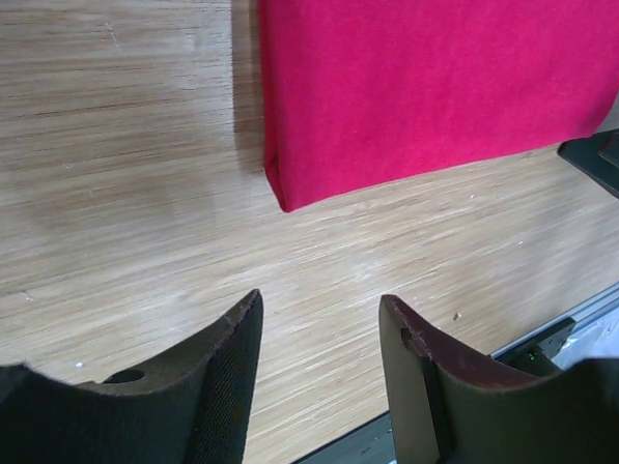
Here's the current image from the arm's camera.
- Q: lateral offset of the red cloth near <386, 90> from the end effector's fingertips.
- 2.6 cm right
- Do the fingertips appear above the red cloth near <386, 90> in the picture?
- No
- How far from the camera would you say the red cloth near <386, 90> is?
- About 16.4 cm
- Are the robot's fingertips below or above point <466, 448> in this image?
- Above
